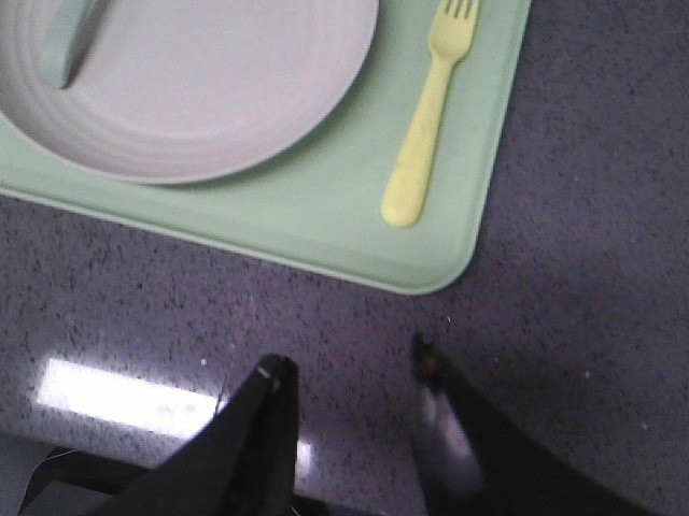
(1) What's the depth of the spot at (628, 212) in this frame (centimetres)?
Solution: about 30.3cm
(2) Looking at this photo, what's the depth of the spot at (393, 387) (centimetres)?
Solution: about 28.1cm
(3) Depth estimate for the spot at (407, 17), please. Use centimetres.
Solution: about 32.7cm
